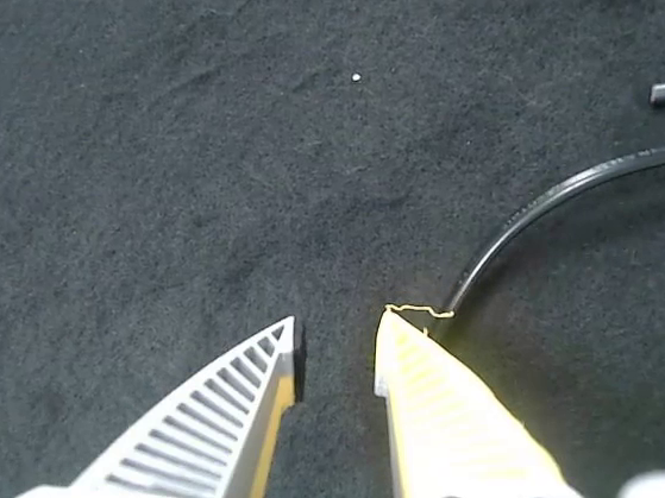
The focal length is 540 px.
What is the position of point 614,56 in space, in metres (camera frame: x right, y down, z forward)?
(0.073, -0.050, 0.141)

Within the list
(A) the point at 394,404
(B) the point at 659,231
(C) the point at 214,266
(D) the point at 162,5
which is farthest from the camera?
(D) the point at 162,5

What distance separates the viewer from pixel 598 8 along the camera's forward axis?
5.69 inches

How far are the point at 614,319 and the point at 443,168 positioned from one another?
0.06 m

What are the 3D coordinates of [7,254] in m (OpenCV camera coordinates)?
(-0.105, 0.002, 0.174)

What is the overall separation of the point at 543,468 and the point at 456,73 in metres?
0.11

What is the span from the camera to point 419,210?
5.73 inches

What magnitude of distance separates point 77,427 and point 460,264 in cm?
12.0

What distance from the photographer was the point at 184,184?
164 mm

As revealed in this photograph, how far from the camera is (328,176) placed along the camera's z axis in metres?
0.15

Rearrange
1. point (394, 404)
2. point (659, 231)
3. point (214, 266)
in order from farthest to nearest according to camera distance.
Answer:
point (214, 266)
point (659, 231)
point (394, 404)

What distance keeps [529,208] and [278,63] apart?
0.09 metres

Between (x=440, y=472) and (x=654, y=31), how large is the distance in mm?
127

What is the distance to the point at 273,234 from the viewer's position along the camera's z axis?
15.4cm

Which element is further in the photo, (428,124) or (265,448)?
(428,124)

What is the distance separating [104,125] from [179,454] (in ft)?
0.41

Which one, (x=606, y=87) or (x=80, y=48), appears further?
(x=80, y=48)

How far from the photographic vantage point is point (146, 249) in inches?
6.39

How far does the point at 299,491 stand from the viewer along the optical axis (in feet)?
0.46

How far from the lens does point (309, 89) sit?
16.1 centimetres

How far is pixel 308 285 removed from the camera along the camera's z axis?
14.9 cm

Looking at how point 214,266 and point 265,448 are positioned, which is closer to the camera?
point 265,448

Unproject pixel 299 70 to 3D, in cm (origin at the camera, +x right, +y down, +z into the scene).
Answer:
(-1.0, -5.4, 16.3)
